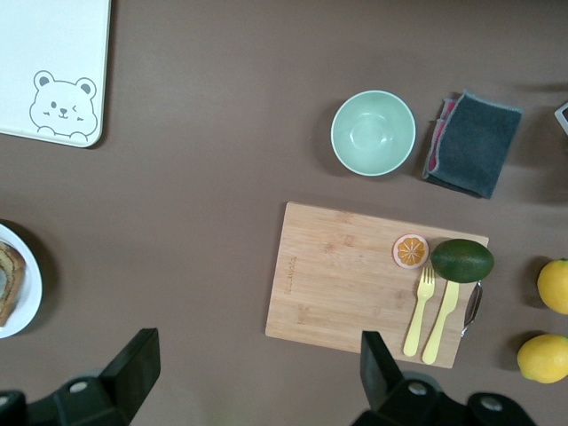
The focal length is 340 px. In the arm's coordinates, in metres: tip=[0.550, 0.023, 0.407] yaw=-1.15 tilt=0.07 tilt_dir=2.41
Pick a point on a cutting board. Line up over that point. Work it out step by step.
Cutting board: pixel (340, 286)
Spot straight below the gripper: (293, 215)
Error right in the image ≈ 0.076 m
Error up in the image ≈ -0.119 m
Image right, in the arm's axes = (cos(yaw), sin(yaw)) = (cos(-1.15), sin(-1.15)) = (0.408, -0.913)
Image up, in the arm's axes = (-sin(yaw), cos(yaw)) = (0.913, 0.408)
Move = error right × image right + error up × image up = 0.076 × (0.408, -0.913) + (-0.119) × (0.913, 0.408) = (-0.078, -0.118) m
New position = tip + move = (0.550, 0.023) + (-0.078, -0.118) = (0.472, -0.095) m
Distance to move = √((-0.078)² + (-0.118)²) = 0.141 m
Lined up already (within 0.02 m)? 0.141 ≥ 0.02, so no
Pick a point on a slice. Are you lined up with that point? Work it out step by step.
Slice: pixel (411, 248)
Spot straight below the gripper: (293, 215)
Error right in the image ≈ 0.189 m
Error up in the image ≈ -0.054 m
Image right, in the arm's axes = (cos(yaw), sin(yaw)) = (cos(-1.15), sin(-1.15)) = (0.408, -0.913)
Image up, in the arm's axes = (-sin(yaw), cos(yaw)) = (0.913, 0.408)
Move = error right × image right + error up × image up = 0.189 × (0.408, -0.913) + (-0.054) × (0.913, 0.408) = (0.028, -0.195) m
New position = tip + move = (0.550, 0.023) + (0.028, -0.195) = (0.578, -0.172) m
Distance to move = √(0.028² + (-0.195)²) = 0.197 m
Lined up (within 0.02 m)? 0.197 ≥ 0.02, so no
